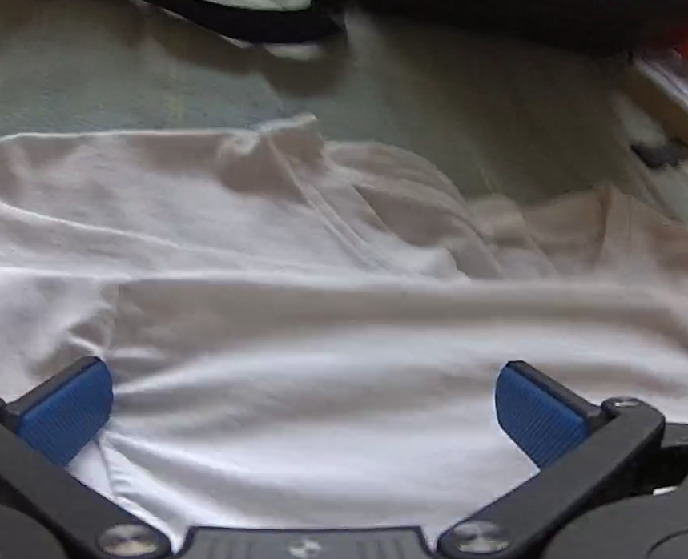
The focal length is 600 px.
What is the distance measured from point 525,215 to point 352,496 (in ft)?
0.561

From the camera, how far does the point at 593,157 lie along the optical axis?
351 mm

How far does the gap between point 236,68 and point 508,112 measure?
17.1cm

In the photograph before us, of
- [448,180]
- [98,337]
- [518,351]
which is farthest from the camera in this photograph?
[448,180]

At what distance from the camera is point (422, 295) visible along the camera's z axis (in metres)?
0.207

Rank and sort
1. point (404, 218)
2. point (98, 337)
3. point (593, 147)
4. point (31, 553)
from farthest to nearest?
1. point (593, 147)
2. point (404, 218)
3. point (98, 337)
4. point (31, 553)

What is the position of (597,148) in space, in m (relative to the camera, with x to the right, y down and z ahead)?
(0.169, -0.083, 0.364)

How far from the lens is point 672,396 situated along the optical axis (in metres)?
0.214

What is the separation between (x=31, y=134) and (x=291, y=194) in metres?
0.100

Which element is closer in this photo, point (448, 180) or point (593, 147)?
point (448, 180)

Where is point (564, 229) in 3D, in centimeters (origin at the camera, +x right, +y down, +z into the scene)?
(10.6, -2.2, 27.2)

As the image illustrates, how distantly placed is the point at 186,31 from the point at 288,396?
0.702 feet

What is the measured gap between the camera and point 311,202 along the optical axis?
0.223 m

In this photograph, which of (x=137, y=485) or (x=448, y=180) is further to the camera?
(x=448, y=180)

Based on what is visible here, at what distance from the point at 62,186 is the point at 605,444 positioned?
0.177 metres

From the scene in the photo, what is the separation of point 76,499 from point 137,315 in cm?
9.9

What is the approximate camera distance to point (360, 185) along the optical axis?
0.239 m

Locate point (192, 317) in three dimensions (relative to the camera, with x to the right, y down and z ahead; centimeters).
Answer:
(-4.3, 1.1, 16.8)

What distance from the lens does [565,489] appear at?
73mm

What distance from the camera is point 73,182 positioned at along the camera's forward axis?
0.186 meters

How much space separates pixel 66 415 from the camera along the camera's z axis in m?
0.112

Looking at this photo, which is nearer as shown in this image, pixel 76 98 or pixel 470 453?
pixel 470 453

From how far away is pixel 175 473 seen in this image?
136 millimetres
